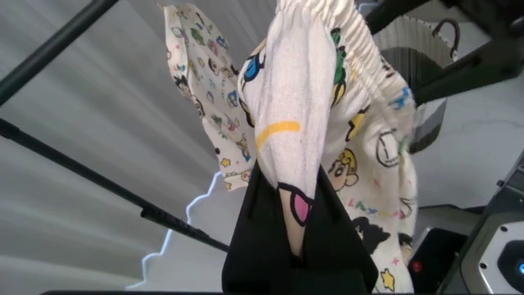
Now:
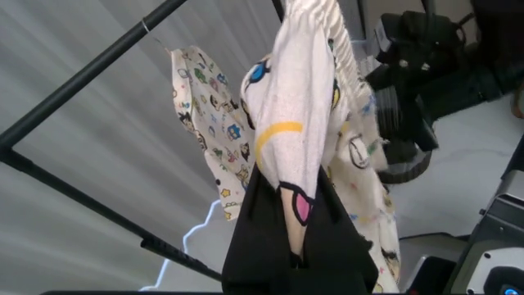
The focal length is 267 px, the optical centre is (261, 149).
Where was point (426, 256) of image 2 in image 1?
[431, 227]
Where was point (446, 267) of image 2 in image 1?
[452, 240]
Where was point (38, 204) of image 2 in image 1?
[36, 174]
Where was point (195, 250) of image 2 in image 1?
[198, 219]
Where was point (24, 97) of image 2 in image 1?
[10, 62]
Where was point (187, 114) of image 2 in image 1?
[183, 77]
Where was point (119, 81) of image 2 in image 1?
[113, 45]
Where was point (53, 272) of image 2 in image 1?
[58, 239]
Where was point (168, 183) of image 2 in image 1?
[168, 153]
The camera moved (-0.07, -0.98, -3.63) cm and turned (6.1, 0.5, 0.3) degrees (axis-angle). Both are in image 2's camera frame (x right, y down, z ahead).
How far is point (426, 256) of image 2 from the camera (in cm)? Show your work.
Same point in image 1: (431, 227)
Lens distortion: small
Without the rotation = (431, 227) rotated by (-6.1, -0.5, -0.3) degrees = (435, 257)
Disparity in x = 435 − 426 = 9 px, too small to triangulate
Depth by eye ≈ 80.9 cm
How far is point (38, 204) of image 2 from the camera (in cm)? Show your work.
Same point in image 1: (36, 174)
Lens distortion: small
Without the rotation = (36, 174) rotated by (-6.1, -0.5, -0.3) degrees = (29, 205)
Disparity in x = 29 − 38 = -9 px, too small to triangulate
Depth by eye ≈ 99.6 cm
